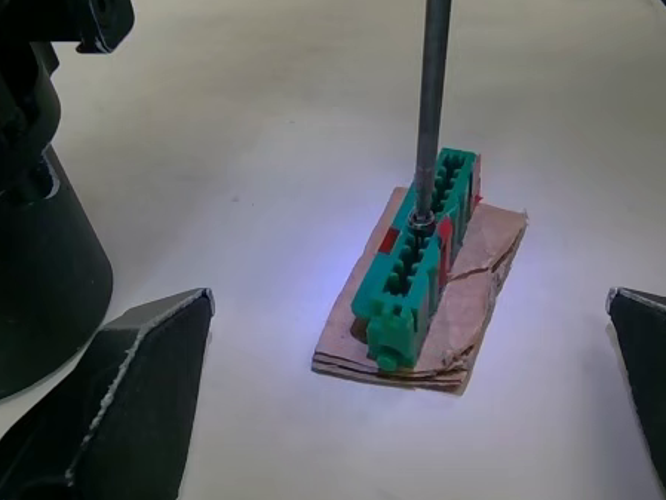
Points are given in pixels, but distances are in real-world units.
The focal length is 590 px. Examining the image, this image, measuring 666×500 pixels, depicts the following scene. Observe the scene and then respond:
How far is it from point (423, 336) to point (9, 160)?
70mm

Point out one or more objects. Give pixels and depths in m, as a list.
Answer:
- small green-and-tan block [417, 282]: 0.096 m

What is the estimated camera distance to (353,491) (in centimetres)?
9.1

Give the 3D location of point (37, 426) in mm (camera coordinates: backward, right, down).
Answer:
(-63, -32, 19)

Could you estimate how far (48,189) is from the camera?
0.097 meters

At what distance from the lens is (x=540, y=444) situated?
0.094m

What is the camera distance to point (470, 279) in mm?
115

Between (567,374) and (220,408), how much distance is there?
6.3cm

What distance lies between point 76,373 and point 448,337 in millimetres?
63

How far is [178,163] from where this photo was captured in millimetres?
151

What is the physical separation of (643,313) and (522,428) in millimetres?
28

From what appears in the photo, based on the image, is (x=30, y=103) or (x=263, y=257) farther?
(x=263, y=257)

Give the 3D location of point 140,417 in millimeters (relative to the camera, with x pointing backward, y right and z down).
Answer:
(-71, -23, 20)

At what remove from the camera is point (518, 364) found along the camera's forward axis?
105mm

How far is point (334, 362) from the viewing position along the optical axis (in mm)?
103

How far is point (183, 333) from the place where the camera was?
0.281 feet

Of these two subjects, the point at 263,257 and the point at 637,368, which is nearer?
the point at 637,368
